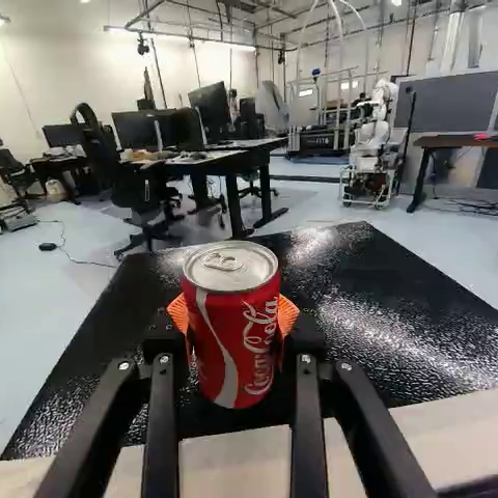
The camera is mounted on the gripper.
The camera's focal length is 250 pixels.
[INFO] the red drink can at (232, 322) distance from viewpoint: 13.6 centimetres
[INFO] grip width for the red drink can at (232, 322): 5.3 centimetres
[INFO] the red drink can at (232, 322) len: 11.4 centimetres
